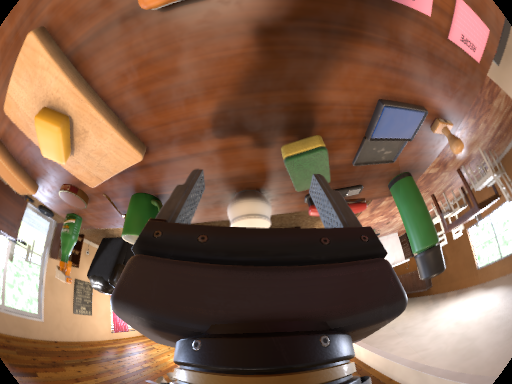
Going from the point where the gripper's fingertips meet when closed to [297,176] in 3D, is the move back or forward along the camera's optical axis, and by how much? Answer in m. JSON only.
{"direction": "forward", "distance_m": 0.120}

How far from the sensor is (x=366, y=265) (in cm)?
5.9

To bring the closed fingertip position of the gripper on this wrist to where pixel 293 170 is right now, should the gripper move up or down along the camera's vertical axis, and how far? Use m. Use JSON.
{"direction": "up", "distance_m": 0.022}

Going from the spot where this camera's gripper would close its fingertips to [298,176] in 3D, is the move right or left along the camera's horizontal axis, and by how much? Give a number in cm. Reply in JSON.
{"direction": "right", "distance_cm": 6.5}

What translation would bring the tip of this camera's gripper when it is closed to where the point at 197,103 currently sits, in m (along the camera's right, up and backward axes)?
(-0.071, 0.095, -0.029)

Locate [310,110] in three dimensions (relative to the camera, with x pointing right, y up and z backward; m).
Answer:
(0.071, 0.106, -0.215)

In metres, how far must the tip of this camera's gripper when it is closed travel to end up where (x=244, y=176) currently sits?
0.164

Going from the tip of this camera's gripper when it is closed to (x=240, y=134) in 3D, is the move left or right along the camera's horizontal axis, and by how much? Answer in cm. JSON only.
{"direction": "left", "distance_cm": 2.3}

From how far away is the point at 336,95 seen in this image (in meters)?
0.195

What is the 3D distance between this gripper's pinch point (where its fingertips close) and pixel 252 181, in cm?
17.8

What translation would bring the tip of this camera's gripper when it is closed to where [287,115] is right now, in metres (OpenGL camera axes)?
(0.039, 0.089, -0.058)

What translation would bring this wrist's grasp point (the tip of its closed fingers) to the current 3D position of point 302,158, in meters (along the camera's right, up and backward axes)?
(0.063, 0.037, -0.084)

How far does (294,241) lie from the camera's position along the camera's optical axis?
72mm

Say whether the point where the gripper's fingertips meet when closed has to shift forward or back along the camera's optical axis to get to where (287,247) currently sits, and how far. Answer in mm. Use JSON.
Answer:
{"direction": "back", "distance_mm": 95}

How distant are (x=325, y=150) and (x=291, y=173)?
0.064 metres

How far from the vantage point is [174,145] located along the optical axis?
0.801ft

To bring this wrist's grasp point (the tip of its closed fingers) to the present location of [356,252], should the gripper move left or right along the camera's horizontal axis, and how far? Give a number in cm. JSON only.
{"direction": "right", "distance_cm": 4.0}

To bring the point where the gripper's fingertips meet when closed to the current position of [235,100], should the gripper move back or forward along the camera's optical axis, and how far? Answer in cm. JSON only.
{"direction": "forward", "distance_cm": 3.3}

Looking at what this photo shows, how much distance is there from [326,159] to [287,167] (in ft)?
0.196

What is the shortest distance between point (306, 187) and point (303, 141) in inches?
3.59
